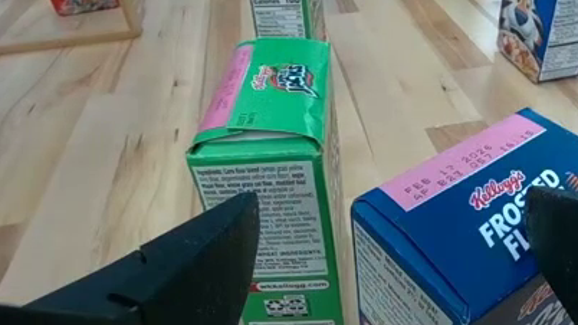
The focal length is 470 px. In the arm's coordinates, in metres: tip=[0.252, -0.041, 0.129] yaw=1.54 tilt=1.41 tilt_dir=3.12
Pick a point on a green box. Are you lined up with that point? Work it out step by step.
Green box: at (271, 179)
Spot straight below the gripper: (389, 234)
Error right in the image ≈ -0.035 m
Error up in the image ≈ 0.037 m
Image right, in the arm's axes = (cos(yaw), sin(yaw)) = (cos(1.54), sin(1.54)) = (0.031, 1.000)
Image up, in the arm's axes = (-sin(yaw), cos(yaw)) = (-1.000, 0.031)
Move = error right × image right + error up × image up = -0.035 × (0.031, 1.000) + 0.037 × (-1.000, 0.031) = (-0.038, -0.034) m
New position = tip + move = (0.252, -0.041) + (-0.038, -0.034) = (0.214, -0.075) m
Length of the move = √((-0.038)² + (-0.034)²) = 0.051 m
Lined up (within 0.02 m)? 0.051 ≥ 0.02, so no
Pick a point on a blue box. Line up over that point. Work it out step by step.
Blue box: at (501, 226)
Spot straight below the gripper: (389, 234)
Error right in the image ≈ 0.027 m
Error up in the image ≈ 0.001 m
Image right, in the arm's axes = (cos(yaw), sin(yaw)) = (cos(1.54), sin(1.54)) = (0.031, 1.000)
Image up, in the arm's axes = (-sin(yaw), cos(yaw)) = (-1.000, 0.031)
Move = error right × image right + error up × image up = 0.027 × (0.031, 1.000) + 0.001 × (-1.000, 0.031) = (0.000, 0.027) m
New position = tip + move = (0.252, -0.041) + (0.000, 0.027) = (0.252, -0.014) m
Length of the move = √(0.000² + 0.027²) = 0.027 m
Lined up before the move (within 0.02 m)? 0.027 ≥ 0.02, so no
